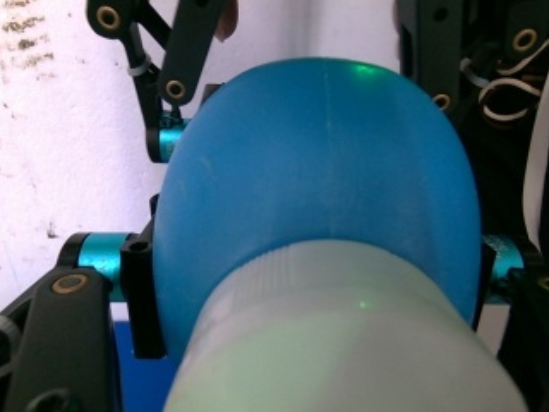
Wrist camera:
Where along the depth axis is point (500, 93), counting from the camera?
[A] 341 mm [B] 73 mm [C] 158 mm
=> [A]
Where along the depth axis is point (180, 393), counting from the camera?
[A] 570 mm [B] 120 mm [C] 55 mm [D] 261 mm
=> [C]
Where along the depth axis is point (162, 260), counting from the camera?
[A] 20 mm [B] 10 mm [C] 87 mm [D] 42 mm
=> [C]
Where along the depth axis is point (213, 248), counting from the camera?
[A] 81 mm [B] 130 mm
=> [A]
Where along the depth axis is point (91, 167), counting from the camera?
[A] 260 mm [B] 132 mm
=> [A]
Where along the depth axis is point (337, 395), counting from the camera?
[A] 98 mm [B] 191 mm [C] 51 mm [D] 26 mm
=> [C]
